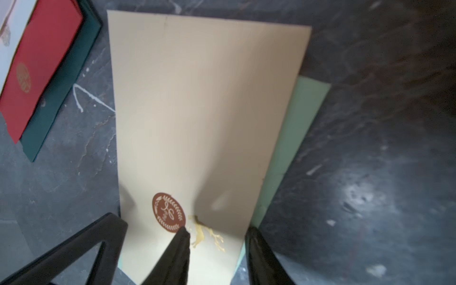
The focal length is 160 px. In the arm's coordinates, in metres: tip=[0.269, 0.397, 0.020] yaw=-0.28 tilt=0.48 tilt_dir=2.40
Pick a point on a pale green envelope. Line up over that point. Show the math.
Pale green envelope: at (295, 128)
Going straight down, the gripper lands at: (224, 227)
Error right in the image ≈ 0.034 m
Error up in the image ≈ 0.061 m
Image right, in the arm's axes = (cos(yaw), sin(yaw)) = (cos(-0.28), sin(-0.28)) = (0.961, -0.276)
Image up, in the arm's axes = (-sin(yaw), cos(yaw)) = (0.276, 0.961)
Move = error right × image right + error up × image up = 0.034 × (0.961, -0.276) + 0.061 × (0.276, 0.961) = (0.050, 0.049) m
New position = tip + move = (0.269, 0.397) + (0.050, 0.049) = (0.319, 0.446) m
Distance to move = √(0.050² + 0.049²) = 0.070 m
Lined up before the move (within 0.02 m)? 0.070 ≥ 0.02, so no
